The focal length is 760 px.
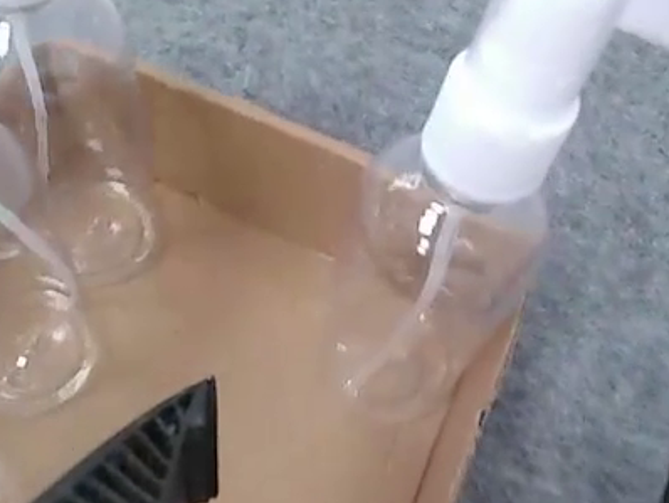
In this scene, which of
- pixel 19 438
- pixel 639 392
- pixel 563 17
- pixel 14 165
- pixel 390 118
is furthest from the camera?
pixel 390 118

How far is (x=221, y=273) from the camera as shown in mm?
242

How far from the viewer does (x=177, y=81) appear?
0.212 m

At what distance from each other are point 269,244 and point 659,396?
13.2 centimetres

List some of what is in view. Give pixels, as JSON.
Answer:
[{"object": "capped bottle", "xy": [456, 195]}]

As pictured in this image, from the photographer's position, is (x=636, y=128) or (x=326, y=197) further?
(x=636, y=128)

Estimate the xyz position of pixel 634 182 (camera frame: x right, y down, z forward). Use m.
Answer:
(0.109, -0.025, 0.282)

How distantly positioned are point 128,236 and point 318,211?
62 millimetres

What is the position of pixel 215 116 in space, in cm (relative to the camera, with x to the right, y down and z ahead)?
(-3.4, -3.8, 21.5)

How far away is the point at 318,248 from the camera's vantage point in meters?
0.248

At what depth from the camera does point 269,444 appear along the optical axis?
0.715 ft

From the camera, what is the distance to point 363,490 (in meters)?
0.215

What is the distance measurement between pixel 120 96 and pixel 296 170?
0.177ft

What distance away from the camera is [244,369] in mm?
228

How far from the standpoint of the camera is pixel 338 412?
0.225 meters

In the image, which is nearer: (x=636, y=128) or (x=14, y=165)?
(x=14, y=165)

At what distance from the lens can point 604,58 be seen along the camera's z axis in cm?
31.2

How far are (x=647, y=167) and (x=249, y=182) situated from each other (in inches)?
5.98
